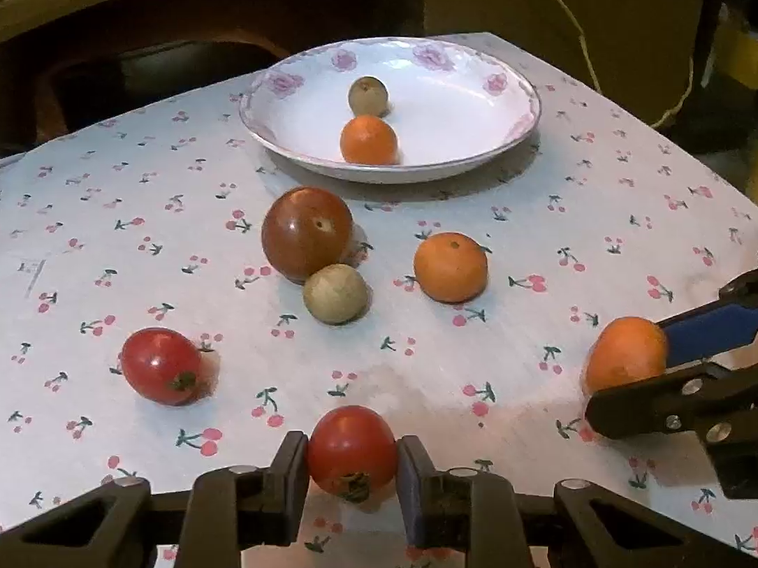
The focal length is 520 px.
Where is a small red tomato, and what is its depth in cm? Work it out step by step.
Position in the image: (350, 450)
Opposite edges: (345, 500), (361, 406)
Span in pixels = sqrt((361 - 345)^2 + (500 - 406)^2) = 95 px
Physical span ≈ 2.8 cm
Depth = focal length * physical span / span in pixels = 520 * 2.8 / 95 = 15.3 cm
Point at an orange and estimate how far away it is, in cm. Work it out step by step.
Position in the image: (450, 266)
Opposite edges: (413, 268), (488, 268)
Span in pixels = 488 - 413 = 75 px
Physical span ≈ 3.2 cm
Depth = focal length * physical span / span in pixels = 520 * 3.2 / 75 = 22.2 cm
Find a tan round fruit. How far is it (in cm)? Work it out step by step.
Position in the image: (335, 295)
Opposite edges: (308, 311), (364, 280)
Span in pixels = sqrt((364 - 308)^2 + (311 - 280)^2) = 64 px
Physical span ≈ 2.6 cm
Depth = focal length * physical span / span in pixels = 520 * 2.6 / 64 = 21.1 cm
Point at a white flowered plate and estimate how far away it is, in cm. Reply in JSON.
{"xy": [488, 119], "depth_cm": 31.2}
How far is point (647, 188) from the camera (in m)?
0.274
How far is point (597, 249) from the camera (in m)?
0.245
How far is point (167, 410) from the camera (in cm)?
19.9
